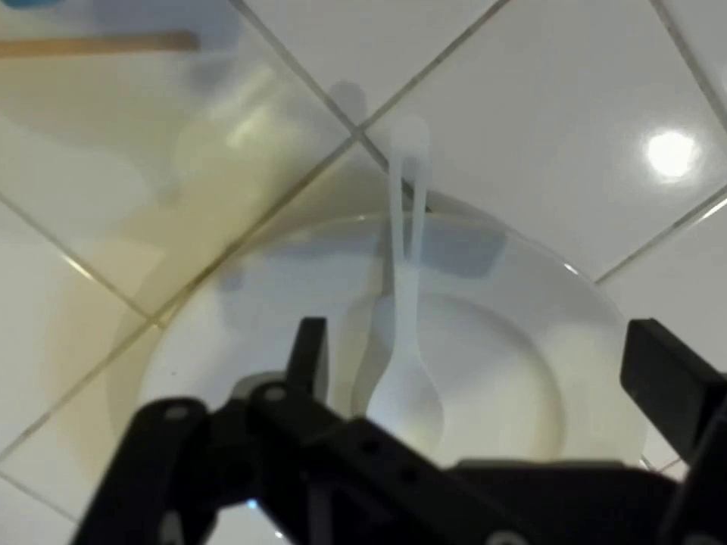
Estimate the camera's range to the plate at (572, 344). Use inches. Approx. 8.9 inches
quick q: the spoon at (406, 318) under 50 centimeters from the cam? Yes
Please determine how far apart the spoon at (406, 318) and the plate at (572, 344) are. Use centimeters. Approx. 7.1 centimeters
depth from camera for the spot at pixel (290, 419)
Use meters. Approx. 0.106 meters
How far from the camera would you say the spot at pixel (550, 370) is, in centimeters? Approx. 23.2 centimeters
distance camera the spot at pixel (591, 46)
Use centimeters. Approx. 19.0 centimeters
